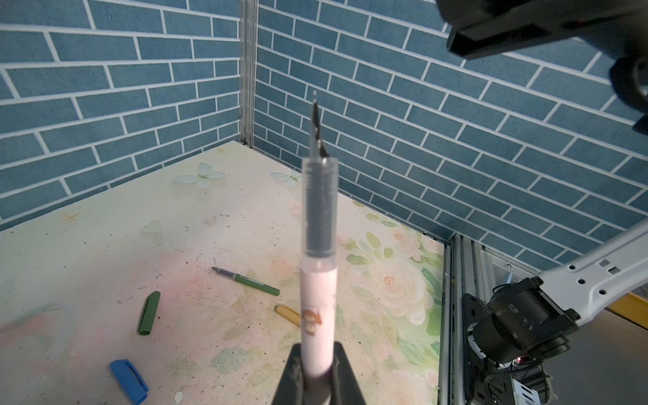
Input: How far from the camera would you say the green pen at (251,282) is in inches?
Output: The depth is 15.5 inches.
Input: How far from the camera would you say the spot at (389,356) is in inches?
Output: The depth is 14.2 inches.
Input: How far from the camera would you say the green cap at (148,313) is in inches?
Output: The depth is 12.7 inches.
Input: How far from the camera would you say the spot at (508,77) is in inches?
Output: The depth is 17.6 inches.
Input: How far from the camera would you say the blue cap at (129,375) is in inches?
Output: The depth is 10.7 inches.
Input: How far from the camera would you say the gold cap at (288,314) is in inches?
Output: The depth is 14.5 inches.
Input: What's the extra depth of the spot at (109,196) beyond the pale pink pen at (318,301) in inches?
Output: Approximately 15.4 inches.
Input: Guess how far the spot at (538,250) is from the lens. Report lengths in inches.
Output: That's 22.7 inches.
